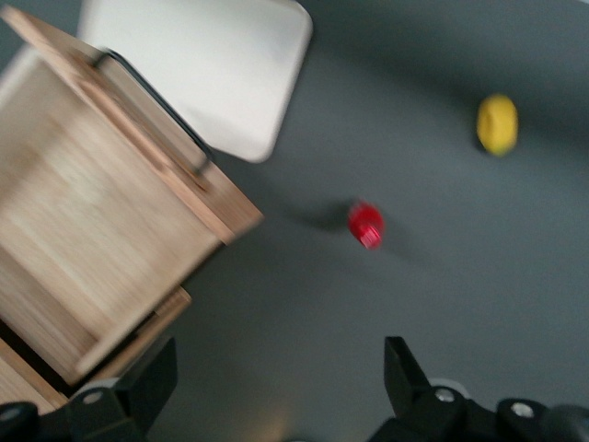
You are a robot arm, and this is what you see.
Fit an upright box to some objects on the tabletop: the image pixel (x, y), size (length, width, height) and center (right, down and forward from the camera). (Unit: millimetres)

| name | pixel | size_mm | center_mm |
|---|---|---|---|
| red plastic bottle | [365, 223] | [46, 46, 159] | [110, -2, 553] |
| yellow object | [497, 122] | [93, 54, 43] | [320, -152, 558] |

